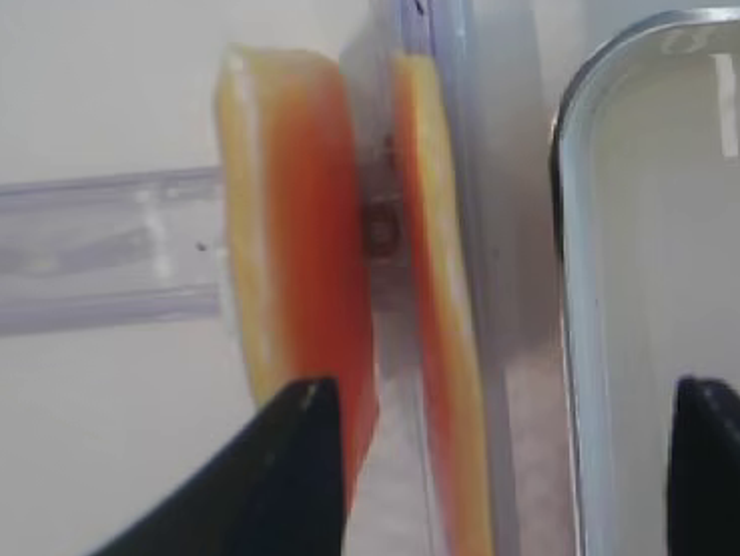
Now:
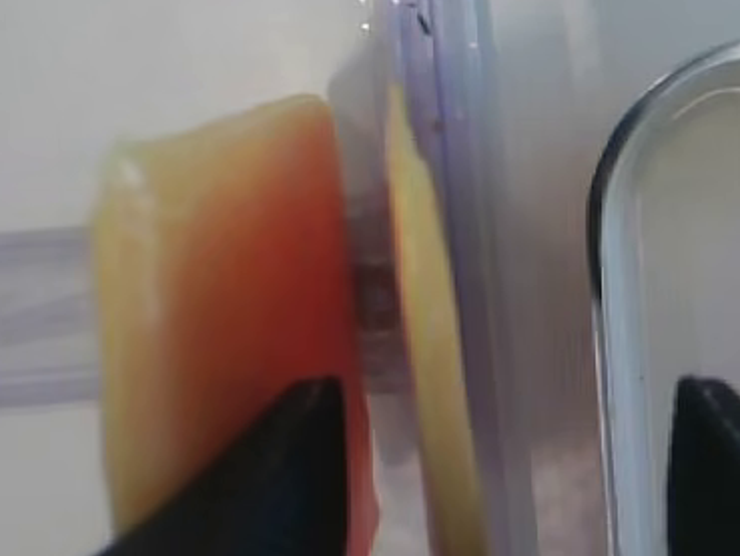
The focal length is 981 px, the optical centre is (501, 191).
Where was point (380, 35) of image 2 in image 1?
[382, 14]
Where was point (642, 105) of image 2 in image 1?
[595, 72]
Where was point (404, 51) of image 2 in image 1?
[403, 26]
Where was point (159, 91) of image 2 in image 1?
[201, 60]
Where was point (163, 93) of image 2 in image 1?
[204, 61]
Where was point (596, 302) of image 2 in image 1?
[558, 232]
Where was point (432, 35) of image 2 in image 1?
[426, 14]
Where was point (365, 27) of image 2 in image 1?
[369, 7]
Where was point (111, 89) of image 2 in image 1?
[161, 58]
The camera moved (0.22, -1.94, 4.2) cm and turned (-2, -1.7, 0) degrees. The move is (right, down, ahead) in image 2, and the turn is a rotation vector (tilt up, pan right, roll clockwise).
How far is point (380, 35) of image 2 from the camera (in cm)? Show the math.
In image 1: (382, 14)
Lens distortion: small
With the camera's turn undone = (382, 14) rotated by (2, 1.7, 0) degrees = (411, -21)
Shift in y = -21 - 35 = -56 px
Pixels from centre = -21 - 191 = -212 px
Depth = (focal length * move down - pixels from centre * move ahead) / shift = (981 * (-1.94) - (-212) * 4.2) / (-56) = (-1903.14 - (-890.4)) / (-56) = -1012.74 / (-56) = 18.1 cm
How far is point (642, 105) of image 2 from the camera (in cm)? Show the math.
In image 1: (595, 72)
Lens distortion: small
With the camera's turn undone = (595, 72) rotated by (2, 1.7, 0) degrees = (625, 37)
Shift in y = 37 - 105 = -68 px
Pixels from centre = 37 - 191 = -154 px
Depth = (focal length * move down - pixels from centre * move ahead) / shift = (981 * (-1.94) - (-154) * 4.2) / (-68) = (-1903.14 - (-646.8)) / (-68) = -1256.34 / (-68) = 18.5 cm
